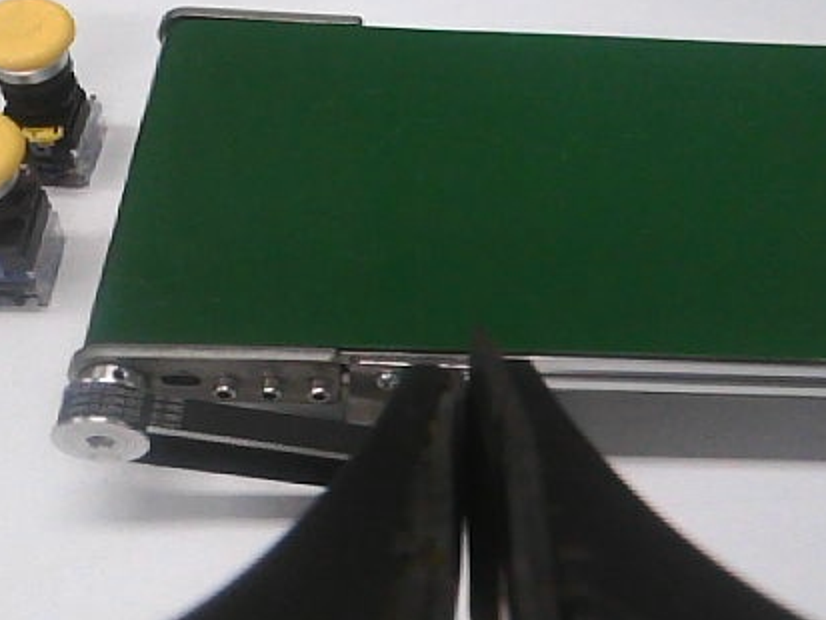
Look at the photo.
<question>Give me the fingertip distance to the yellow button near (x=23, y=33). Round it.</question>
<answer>Roughly 13 in.</answer>
